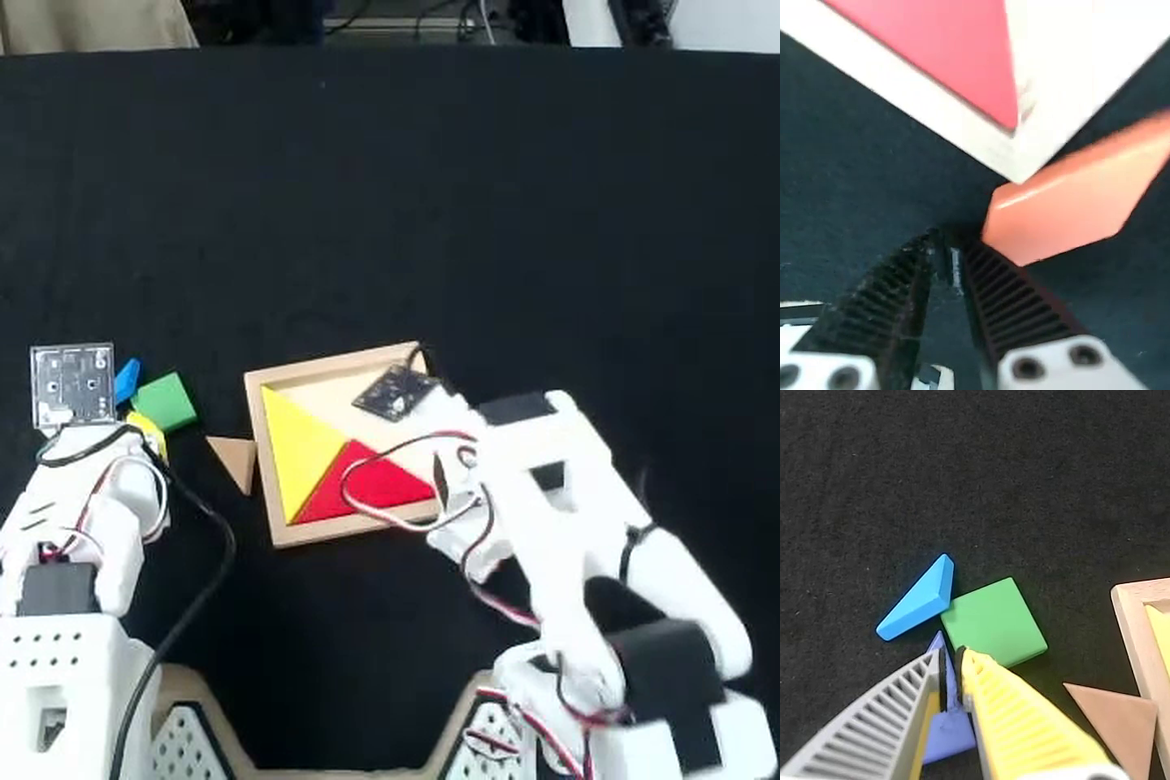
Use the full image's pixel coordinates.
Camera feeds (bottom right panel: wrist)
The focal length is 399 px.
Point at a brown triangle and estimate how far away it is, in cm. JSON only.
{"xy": [1119, 718], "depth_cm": 15.6}
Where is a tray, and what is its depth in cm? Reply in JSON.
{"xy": [1139, 641], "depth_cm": 16.9}
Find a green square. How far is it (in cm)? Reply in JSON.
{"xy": [995, 623], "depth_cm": 16.7}
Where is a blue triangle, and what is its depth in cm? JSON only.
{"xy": [917, 601], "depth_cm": 16.5}
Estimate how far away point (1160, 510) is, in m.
0.202
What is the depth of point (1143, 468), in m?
0.212
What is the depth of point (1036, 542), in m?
0.195
